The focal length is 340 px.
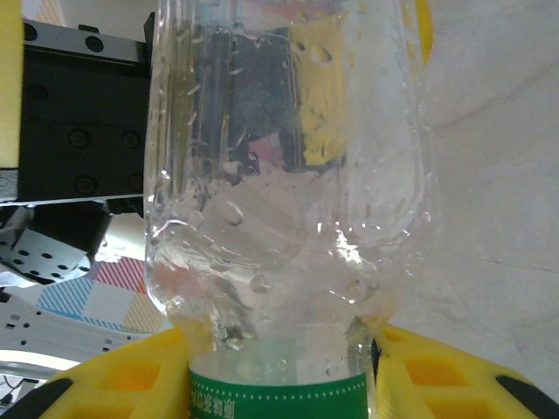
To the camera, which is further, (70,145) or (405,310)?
(405,310)

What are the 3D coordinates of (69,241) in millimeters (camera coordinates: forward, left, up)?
(207, 125, -19)

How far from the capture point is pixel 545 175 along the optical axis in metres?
0.25

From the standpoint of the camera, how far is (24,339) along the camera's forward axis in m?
0.38

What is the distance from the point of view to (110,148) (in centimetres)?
11.6

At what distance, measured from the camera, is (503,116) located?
296mm

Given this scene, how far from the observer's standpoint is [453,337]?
10.30 inches

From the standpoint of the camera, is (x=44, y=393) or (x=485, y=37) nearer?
(x=44, y=393)

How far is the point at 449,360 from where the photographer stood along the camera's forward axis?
0.223ft

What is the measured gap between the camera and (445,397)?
0.186 feet

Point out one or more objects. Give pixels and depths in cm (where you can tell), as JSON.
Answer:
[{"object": "held bottle", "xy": [288, 193]}, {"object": "black block", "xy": [79, 114], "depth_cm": 11.0}]

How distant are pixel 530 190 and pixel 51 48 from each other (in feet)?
0.99

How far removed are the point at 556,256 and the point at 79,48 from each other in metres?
0.28

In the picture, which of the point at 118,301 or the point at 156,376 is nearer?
the point at 156,376

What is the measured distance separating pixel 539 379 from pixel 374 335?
20.3 cm

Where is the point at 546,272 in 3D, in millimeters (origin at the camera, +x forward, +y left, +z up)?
(224, -179, -41)

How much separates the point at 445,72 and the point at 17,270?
441 mm

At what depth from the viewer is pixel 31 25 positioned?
108mm
